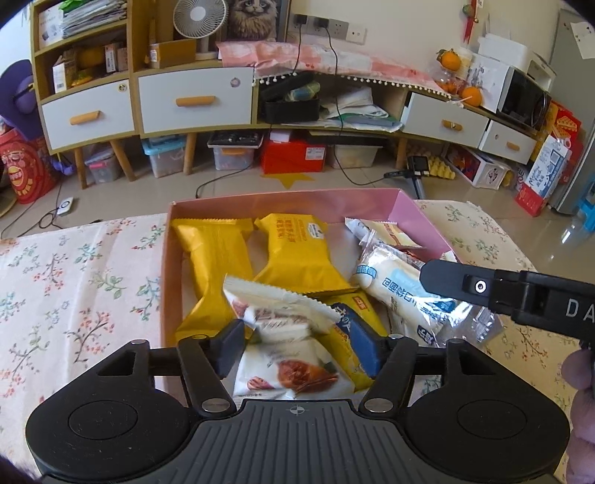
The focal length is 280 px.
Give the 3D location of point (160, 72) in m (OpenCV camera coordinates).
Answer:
(-0.406, -0.542, 0.607)

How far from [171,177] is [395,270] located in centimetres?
94.1

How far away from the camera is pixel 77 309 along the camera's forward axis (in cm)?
19.1

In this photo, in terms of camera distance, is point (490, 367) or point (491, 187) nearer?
point (490, 367)

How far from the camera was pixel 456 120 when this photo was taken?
0.90m

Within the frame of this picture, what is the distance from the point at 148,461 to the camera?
0.04m

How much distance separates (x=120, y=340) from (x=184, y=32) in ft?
3.06

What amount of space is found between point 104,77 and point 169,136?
0.34 metres

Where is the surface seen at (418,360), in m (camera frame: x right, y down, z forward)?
(0.043, 0.037, 0.088)

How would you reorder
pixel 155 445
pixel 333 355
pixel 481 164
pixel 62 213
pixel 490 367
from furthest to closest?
pixel 481 164
pixel 62 213
pixel 333 355
pixel 490 367
pixel 155 445

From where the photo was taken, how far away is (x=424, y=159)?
921 millimetres

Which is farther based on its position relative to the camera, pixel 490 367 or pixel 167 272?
pixel 167 272

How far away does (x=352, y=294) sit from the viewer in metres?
0.21

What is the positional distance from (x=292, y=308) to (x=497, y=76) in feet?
4.52

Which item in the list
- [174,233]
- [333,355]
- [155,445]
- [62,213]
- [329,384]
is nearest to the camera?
[155,445]

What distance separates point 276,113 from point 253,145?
0.14 m

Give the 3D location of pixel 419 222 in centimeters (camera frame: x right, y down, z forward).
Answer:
(12.9, -3.7, 27.6)

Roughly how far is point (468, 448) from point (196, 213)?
0.26 metres

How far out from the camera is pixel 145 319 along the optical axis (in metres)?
0.20

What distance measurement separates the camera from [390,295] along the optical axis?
0.19 m

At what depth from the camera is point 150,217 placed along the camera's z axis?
28.5 cm

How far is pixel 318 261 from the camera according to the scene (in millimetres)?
205

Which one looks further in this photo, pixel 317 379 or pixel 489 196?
pixel 489 196
